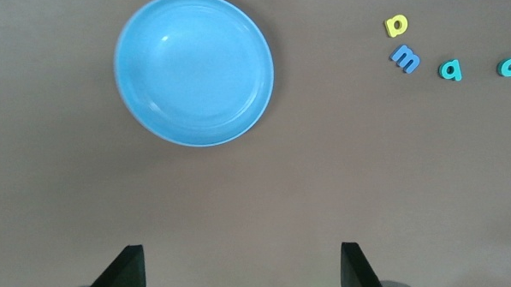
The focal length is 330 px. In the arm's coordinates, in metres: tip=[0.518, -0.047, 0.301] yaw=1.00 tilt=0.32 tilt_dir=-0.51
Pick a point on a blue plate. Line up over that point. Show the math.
Blue plate: at (195, 71)
Spot straight below the gripper: (252, 82)
Offset right in the picture ≈ -0.074 m
Offset up in the picture ≈ 0.015 m
Picture right, in the arm's axes = (cos(yaw), sin(yaw)) = (cos(1.00), sin(1.00)) = (0.540, 0.841)
Picture up, in the arm's axes = (-sin(yaw), cos(yaw)) = (-0.841, 0.540)
Move = offset right × picture right + offset up × picture up = -0.074 × (0.540, 0.841) + 0.015 × (-0.841, 0.540) = (-0.053, -0.054) m
Goal = tip + move = (0.518, -0.047) + (-0.053, -0.054) = (0.465, -0.101) m
Length of the move = √((-0.053)² + (-0.054)²) = 0.076 m
Already lined up (within 0.02 m)? 0.076 ≥ 0.02, so no
